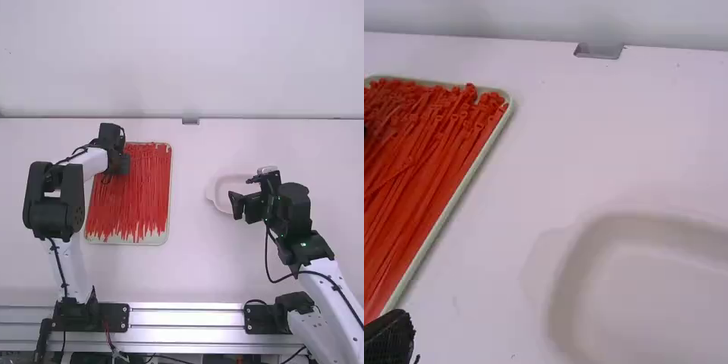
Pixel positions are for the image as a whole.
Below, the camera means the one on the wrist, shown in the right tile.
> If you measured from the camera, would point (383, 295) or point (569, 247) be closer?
Point (569, 247).
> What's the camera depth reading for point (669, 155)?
Around 351 millimeters.
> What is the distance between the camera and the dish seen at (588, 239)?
Around 286 millimeters.
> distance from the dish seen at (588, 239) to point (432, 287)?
Around 153 millimeters.
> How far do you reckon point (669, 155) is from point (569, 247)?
Around 153 millimeters.
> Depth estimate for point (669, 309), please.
Around 263 millimeters.
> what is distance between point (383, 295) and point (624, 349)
Around 218 millimeters.
